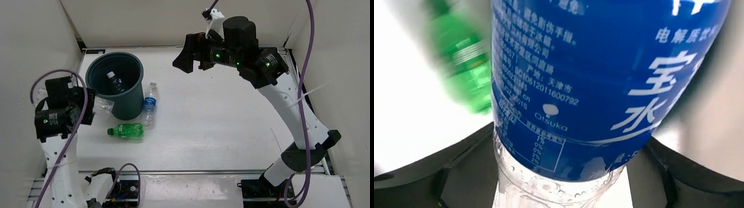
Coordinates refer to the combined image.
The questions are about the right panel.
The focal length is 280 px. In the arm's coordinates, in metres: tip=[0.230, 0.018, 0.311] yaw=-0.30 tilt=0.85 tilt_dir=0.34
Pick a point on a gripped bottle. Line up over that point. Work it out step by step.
Gripped bottle: pixel (600, 52)
Going straight down, the gripper lands at: (417, 41)
Offset right in the image ~ -0.035 m (measured in the arm's xy plane; from this camera angle, the point appears right of the landing spot)
Offset up in the image ~ 0.059 m (measured in the arm's xy plane; from this camera angle, the point appears below the landing spot)
Image right, in the arm's axes = (cos(yaw), sin(yaw)) = (cos(-0.30), sin(-0.30)) = (0.955, -0.296)
Image up, in the arm's axes = (-sin(yaw), cos(yaw)) = (0.296, 0.955)
Move = offset right * image right + offset up * image up = -0.035 * (0.955, -0.296) + 0.059 * (0.296, 0.955) = (-0.016, 0.067) m
Target = tip + move = (0.230, 0.018) + (-0.016, 0.067) = (0.214, 0.085) m
Length of the move = sqrt((-0.016)**2 + 0.067**2) = 0.069 m
Already lined up (within 0.02 m)? 0.069 >= 0.02, so no
